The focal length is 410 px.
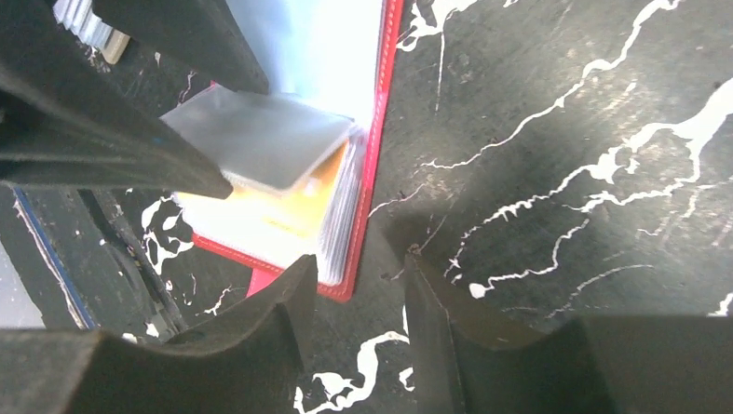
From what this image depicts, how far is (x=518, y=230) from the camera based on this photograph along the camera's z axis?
0.536 ft

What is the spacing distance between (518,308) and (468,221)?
4.2 centimetres

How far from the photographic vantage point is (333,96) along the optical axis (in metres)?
0.183

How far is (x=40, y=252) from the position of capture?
32.2 cm

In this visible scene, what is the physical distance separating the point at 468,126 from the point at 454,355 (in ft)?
0.388

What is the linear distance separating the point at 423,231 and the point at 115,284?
241mm

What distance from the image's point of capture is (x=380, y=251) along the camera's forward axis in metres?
0.191

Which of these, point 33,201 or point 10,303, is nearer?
point 33,201

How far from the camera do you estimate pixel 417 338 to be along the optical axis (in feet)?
0.346

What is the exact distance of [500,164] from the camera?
16.3 cm

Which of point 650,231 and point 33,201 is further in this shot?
point 33,201

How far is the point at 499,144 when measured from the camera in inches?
6.36

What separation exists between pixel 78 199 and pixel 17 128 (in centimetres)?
20.2

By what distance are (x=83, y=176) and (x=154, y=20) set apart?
0.229 feet

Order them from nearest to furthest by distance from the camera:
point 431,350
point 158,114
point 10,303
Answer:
1. point 431,350
2. point 158,114
3. point 10,303

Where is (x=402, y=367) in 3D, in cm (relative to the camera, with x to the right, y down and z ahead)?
(1.8, 7.8, 19.5)

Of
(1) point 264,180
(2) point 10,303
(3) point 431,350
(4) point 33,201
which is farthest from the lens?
(2) point 10,303

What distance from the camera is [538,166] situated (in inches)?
6.17

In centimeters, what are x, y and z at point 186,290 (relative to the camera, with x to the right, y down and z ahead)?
(-11.4, 5.3, 25.4)

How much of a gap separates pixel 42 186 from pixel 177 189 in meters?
0.044

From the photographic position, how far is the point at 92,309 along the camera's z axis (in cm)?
30.6

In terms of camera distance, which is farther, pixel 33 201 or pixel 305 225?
pixel 33 201

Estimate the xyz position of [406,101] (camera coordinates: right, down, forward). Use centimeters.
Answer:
(1.7, -4.5, 17.5)
